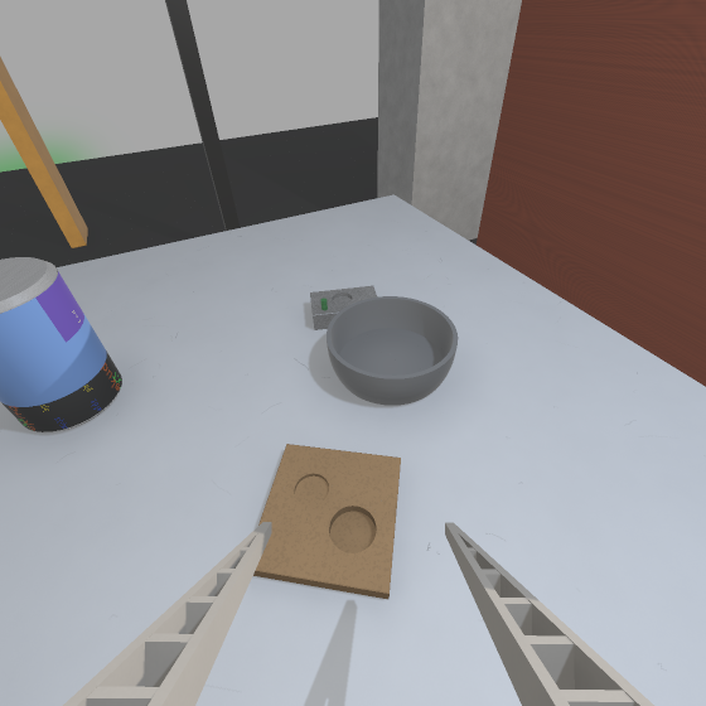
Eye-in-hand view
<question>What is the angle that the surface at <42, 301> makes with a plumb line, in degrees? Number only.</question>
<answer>0</answer>
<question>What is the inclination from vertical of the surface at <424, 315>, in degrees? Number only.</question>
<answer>4</answer>
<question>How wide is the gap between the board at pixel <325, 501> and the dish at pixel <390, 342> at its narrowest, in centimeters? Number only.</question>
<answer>4.6</answer>
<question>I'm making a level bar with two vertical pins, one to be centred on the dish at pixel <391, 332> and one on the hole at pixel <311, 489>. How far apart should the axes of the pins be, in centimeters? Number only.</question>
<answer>13.3</answer>
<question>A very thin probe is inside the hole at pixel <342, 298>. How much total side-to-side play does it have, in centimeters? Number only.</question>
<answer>2.0</answer>
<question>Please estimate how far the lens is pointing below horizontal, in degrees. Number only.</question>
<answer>42</answer>
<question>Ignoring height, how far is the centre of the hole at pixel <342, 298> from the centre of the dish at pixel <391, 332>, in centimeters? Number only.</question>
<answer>8.9</answer>
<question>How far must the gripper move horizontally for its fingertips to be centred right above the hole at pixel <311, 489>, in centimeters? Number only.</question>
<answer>6.6</answer>
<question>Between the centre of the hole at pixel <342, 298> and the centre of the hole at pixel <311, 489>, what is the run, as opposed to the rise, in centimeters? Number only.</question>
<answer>19.9</answer>
